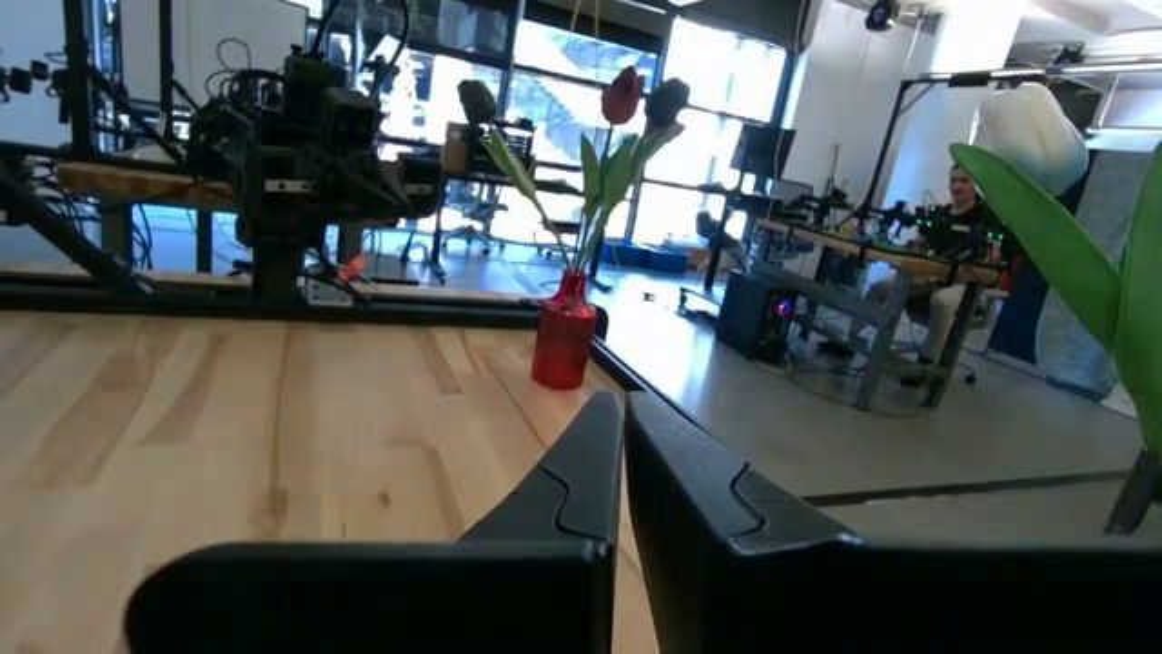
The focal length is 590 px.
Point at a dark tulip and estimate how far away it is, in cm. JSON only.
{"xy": [623, 93], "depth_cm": 50.5}
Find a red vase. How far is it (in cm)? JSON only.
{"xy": [567, 309], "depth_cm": 62.4}
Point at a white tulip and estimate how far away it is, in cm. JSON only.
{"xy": [1026, 133], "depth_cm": 19.6}
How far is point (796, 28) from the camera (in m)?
5.279
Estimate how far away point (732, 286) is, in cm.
379.0
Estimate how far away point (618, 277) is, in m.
5.178
